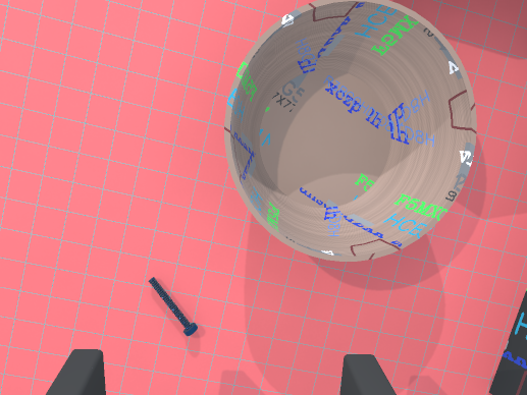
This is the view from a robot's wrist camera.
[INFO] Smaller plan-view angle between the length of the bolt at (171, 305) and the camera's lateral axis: 54°
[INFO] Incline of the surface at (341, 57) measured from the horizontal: 55°
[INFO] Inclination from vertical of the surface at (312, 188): 90°
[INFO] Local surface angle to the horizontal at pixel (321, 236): 62°
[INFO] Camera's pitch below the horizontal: 78°
